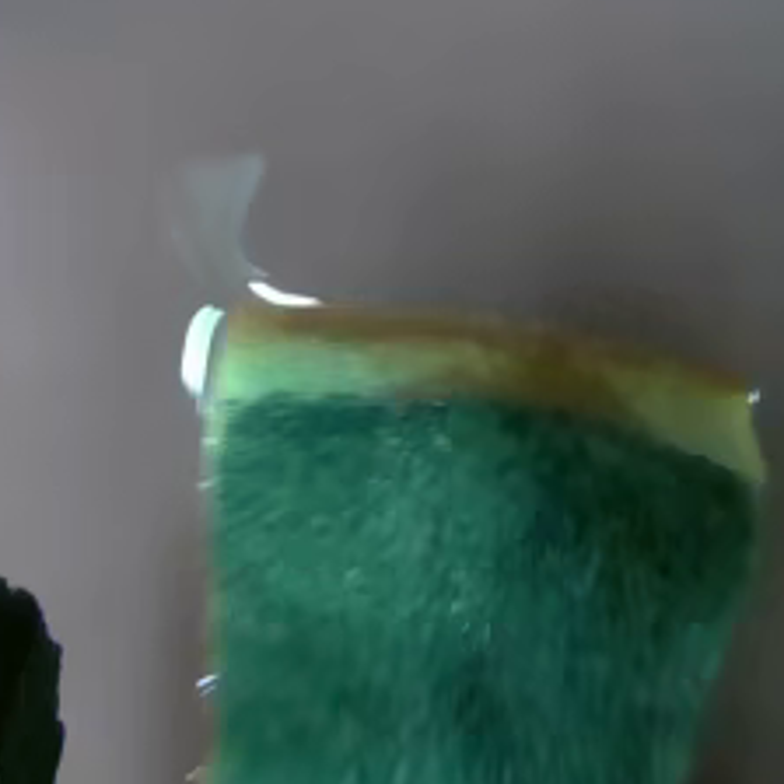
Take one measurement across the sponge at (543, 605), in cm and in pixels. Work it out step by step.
Actual size: about 5.0 cm
Opposite edges: (215, 588), (732, 616)
Size in the image = sqrt((732 - 215)^2 + (616 - 588)^2) = 518 px
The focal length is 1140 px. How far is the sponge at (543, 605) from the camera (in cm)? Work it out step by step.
Distance from the camera = focal length * actual size / size in the image = 1140 * 5.0 / 518 = 11.0 cm
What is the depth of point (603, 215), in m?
0.13
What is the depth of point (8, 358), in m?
0.13
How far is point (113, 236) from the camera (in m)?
0.13
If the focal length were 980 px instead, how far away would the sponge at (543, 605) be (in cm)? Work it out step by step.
Distance from the camera = focal length * actual size / size in the image = 980 * 5.0 / 518 = 9.5 cm
